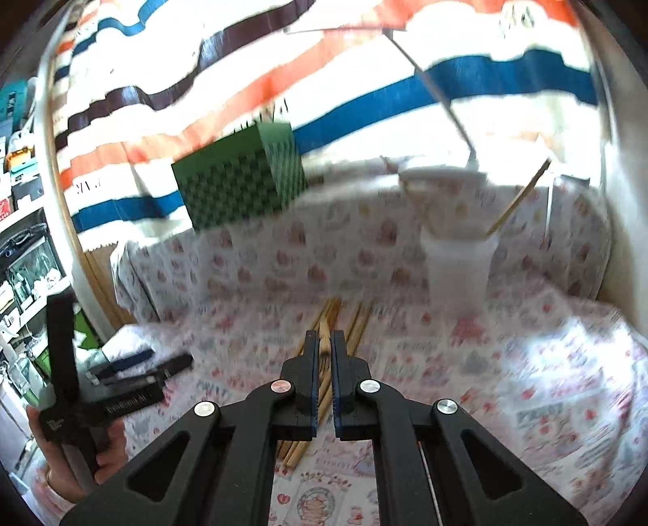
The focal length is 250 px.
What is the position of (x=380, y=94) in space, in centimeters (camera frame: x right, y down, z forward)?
(9.2, -28.8, 32.0)

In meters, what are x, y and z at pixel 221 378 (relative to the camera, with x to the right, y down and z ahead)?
(-0.126, 0.130, 0.268)

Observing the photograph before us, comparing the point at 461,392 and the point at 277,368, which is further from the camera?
the point at 277,368

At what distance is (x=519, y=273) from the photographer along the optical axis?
0.298 m

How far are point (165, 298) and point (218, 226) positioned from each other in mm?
297

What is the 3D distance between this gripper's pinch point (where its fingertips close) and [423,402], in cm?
13.4

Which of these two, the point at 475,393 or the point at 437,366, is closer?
the point at 475,393

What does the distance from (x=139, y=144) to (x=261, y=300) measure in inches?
15.64

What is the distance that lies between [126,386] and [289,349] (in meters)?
0.199

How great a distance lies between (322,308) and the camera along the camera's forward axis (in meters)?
0.361

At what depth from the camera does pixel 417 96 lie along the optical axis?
0.978 ft

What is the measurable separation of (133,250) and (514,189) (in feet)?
2.497

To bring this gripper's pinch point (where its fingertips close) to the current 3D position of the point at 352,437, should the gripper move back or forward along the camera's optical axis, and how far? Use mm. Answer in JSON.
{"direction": "back", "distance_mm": 65}

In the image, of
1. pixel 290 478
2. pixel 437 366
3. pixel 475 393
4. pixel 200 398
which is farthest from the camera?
pixel 200 398

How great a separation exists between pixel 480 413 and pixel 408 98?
0.427 meters

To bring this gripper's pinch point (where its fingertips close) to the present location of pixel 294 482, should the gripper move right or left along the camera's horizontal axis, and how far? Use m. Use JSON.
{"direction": "left", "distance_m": 0.025}

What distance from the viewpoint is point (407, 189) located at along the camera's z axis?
29.7 centimetres

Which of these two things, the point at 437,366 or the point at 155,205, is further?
the point at 155,205

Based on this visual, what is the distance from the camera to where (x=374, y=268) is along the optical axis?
0.366 metres

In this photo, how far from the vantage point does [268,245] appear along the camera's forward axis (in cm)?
38.5

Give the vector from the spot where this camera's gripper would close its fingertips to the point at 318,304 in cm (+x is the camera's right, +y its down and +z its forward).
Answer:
(-0.9, 1.1, 24.4)

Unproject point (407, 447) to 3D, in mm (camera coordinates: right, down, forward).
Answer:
(20, 42, 46)

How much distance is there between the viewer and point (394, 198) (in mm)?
305

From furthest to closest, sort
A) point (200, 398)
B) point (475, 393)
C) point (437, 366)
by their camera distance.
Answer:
point (200, 398)
point (437, 366)
point (475, 393)

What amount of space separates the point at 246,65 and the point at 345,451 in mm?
546

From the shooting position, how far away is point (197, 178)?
0.323 meters

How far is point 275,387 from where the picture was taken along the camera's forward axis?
0.075 m
